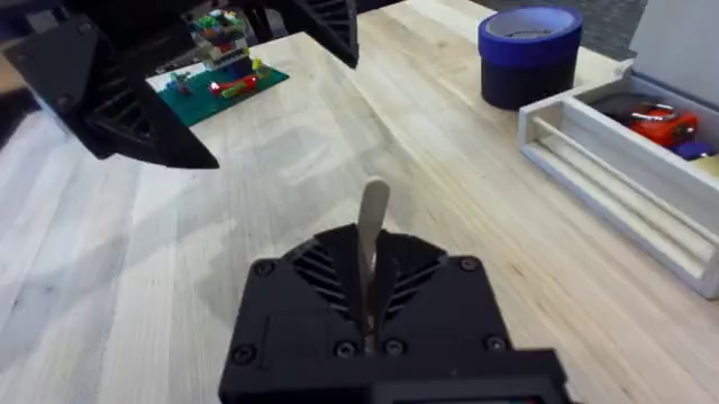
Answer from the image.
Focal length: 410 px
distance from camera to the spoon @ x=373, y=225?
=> 176 millimetres
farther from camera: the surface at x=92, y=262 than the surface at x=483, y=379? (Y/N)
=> Y
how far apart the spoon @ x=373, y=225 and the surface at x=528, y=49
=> 287 millimetres
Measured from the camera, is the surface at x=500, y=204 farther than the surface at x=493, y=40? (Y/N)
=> N
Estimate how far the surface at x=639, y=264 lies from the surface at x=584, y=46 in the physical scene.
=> 2485 millimetres
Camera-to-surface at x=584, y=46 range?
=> 2321 millimetres
